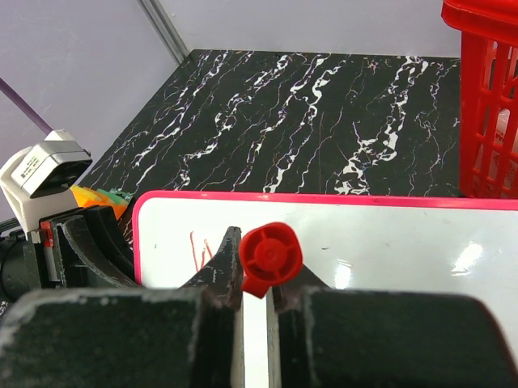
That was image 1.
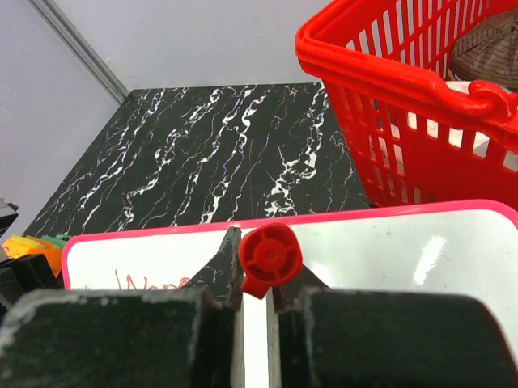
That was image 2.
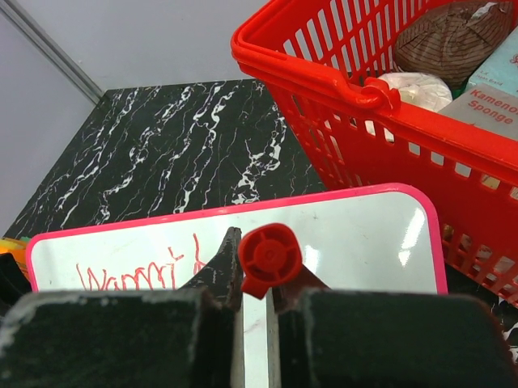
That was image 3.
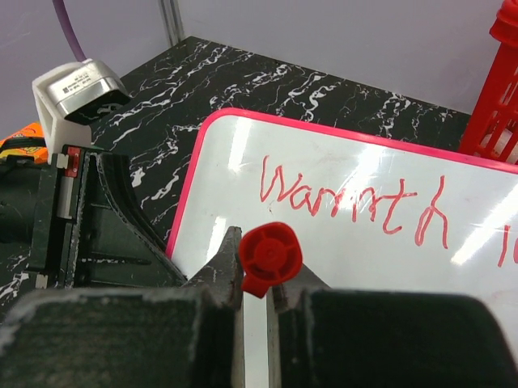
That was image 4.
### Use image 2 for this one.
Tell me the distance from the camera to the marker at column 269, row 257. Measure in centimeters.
around 7.5 cm

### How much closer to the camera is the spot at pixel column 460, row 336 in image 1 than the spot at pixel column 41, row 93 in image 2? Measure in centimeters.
60.8 cm

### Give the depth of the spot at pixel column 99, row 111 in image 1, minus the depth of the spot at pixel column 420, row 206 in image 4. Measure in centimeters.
43.6 cm

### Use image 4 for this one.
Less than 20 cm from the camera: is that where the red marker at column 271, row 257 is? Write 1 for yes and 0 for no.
1

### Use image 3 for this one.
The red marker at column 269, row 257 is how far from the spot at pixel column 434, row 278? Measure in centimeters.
around 16.8 cm

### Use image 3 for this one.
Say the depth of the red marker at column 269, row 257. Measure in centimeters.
around 7.5 cm

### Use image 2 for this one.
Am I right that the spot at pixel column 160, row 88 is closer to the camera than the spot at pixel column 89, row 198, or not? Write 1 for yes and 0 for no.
0

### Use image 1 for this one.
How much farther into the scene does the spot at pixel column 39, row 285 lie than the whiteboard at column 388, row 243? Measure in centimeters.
around 4.7 cm

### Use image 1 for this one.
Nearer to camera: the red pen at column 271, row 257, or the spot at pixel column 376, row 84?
the red pen at column 271, row 257

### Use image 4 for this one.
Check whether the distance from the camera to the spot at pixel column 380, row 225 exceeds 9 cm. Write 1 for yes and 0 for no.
1

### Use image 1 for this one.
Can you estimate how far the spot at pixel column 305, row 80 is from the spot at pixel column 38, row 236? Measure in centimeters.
around 47.6 cm

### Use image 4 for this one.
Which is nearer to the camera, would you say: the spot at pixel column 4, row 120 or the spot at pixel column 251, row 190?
the spot at pixel column 251, row 190

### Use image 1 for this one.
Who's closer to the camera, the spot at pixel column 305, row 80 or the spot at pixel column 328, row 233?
the spot at pixel column 328, row 233

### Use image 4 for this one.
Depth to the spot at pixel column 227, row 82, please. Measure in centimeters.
around 62.3 cm

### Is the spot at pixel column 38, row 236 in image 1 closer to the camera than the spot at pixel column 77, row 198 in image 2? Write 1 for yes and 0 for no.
1

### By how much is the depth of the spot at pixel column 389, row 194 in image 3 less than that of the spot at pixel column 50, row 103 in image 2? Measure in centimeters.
45.9 cm

